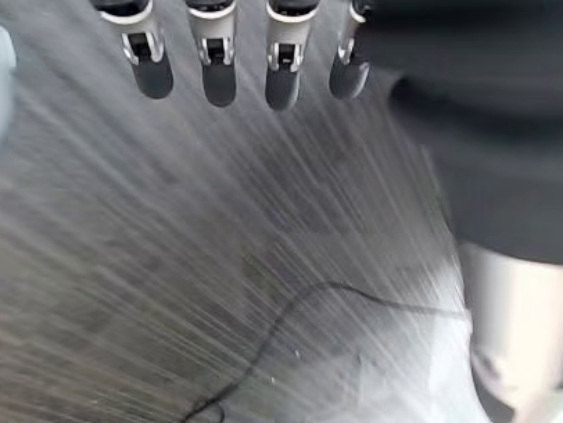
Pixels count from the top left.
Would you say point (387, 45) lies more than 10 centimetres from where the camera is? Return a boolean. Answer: false
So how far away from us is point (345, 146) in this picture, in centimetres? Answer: about 100.7 centimetres
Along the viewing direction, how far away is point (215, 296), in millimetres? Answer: about 942 millimetres
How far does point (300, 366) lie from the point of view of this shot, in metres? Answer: about 1.240 metres
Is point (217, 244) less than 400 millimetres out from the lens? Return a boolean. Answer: false
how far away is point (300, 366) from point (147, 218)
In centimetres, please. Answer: about 69.4 centimetres
